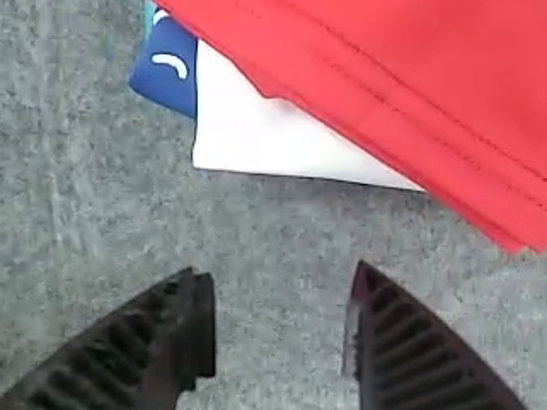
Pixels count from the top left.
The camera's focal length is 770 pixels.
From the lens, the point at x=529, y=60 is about 8.0 inches away.
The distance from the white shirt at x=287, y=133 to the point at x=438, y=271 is 3.9 inches.
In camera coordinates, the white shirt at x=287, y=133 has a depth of 9.0 inches.
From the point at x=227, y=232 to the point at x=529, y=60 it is 4.7 inches.
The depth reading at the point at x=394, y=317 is 4.8 inches.
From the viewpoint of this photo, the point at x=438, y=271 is 11.6 inches away.
